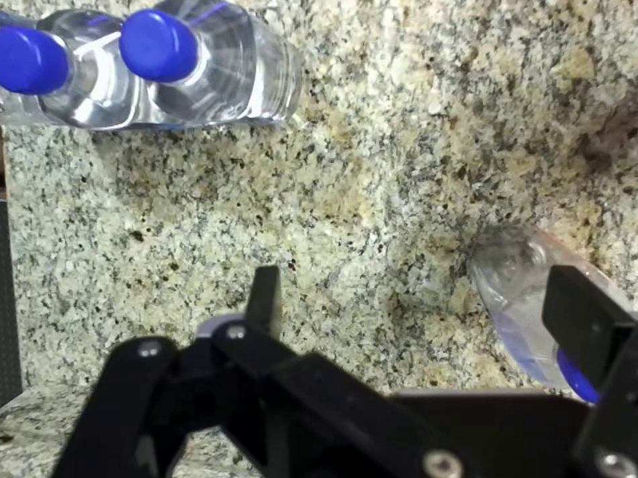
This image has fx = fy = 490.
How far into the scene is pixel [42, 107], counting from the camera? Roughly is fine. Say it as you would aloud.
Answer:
twenty-six centimetres
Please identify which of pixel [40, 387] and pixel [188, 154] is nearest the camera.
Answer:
pixel [188, 154]
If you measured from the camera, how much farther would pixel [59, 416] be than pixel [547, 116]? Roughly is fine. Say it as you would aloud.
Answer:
seven centimetres
